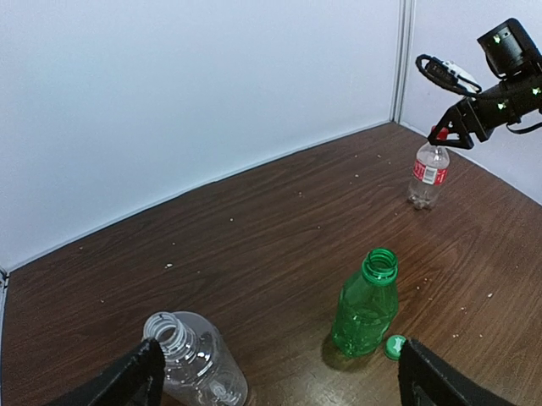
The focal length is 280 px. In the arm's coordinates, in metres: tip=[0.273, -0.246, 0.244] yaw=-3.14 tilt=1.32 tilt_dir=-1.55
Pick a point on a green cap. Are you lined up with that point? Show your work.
Green cap: at (394, 344)
Going straight down, the gripper lands: below the picture
Error right in the picture ≈ 0.127 m
Error up in the picture ≈ 0.096 m
Picture right, in the arm's axes = (cos(yaw), sin(yaw)) = (cos(-3.14), sin(-3.14)) = (-1.000, -0.002)
Picture up, in the arm's axes = (-sin(yaw), cos(yaw)) = (0.002, -1.000)
Move = error right × picture right + error up × picture up = 0.127 × (-1.000, -0.002) + 0.096 × (0.002, -1.000) = (-0.127, -0.096) m
Target = tip + move = (0.273, -0.246) + (-0.127, -0.096) = (0.146, -0.342) m
Distance to move = √((-0.127)² + (-0.096)²) = 0.159 m
Lined up (within 0.02 m)? 0.159 ≥ 0.02, so no
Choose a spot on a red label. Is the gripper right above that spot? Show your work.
Red label: at (429, 175)
Going straight down, the gripper lands: below the picture
Error right in the picture ≈ 0.249 m
Error up in the picture ≈ 0.347 m
Picture right, in the arm's axes = (cos(yaw), sin(yaw)) = (cos(-3.14), sin(-3.14)) = (-1.000, -0.002)
Picture up, in the arm's axes = (-sin(yaw), cos(yaw)) = (0.002, -1.000)
Move = error right × picture right + error up × picture up = 0.249 × (-1.000, -0.002) + 0.347 × (0.002, -1.000) = (-0.248, -0.347) m
Target = tip + move = (0.273, -0.246) + (-0.248, -0.347) = (0.025, -0.593) m
Distance to move = √((-0.248)² + (-0.347)²) = 0.427 m
Lined up (within 0.02 m)? 0.427 ≥ 0.02, so no
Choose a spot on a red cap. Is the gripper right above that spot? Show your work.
Red cap: at (443, 134)
Going straight down, the gripper lands: below the picture
Error right in the picture ≈ 0.255 m
Error up in the picture ≈ 0.346 m
Picture right, in the arm's axes = (cos(yaw), sin(yaw)) = (cos(-3.14), sin(-3.14)) = (-1.000, -0.002)
Picture up, in the arm's axes = (-sin(yaw), cos(yaw)) = (0.002, -1.000)
Move = error right × picture right + error up × picture up = 0.255 × (-1.000, -0.002) + 0.346 × (0.002, -1.000) = (-0.254, -0.347) m
Target = tip + move = (0.273, -0.246) + (-0.254, -0.347) = (0.019, -0.593) m
Distance to move = √((-0.254)² + (-0.347)²) = 0.430 m
Lined up (within 0.02 m)? 0.430 ≥ 0.02, so no
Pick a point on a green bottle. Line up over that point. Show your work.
Green bottle: at (367, 308)
Going straight down, the gripper lands: below the picture
Error right in the picture ≈ 0.072 m
Error up in the picture ≈ 0.091 m
Picture right, in the arm's axes = (cos(yaw), sin(yaw)) = (cos(-3.14), sin(-3.14)) = (-1.000, -0.002)
Picture up, in the arm's axes = (-sin(yaw), cos(yaw)) = (0.002, -1.000)
Move = error right × picture right + error up × picture up = 0.072 × (-1.000, -0.002) + 0.091 × (0.002, -1.000) = (-0.072, -0.091) m
Target = tip + move = (0.273, -0.246) + (-0.072, -0.091) = (0.201, -0.337) m
Distance to move = √((-0.072)² + (-0.091)²) = 0.116 m
Lined up already (within 0.02 m)? 0.116 ≥ 0.02, so no
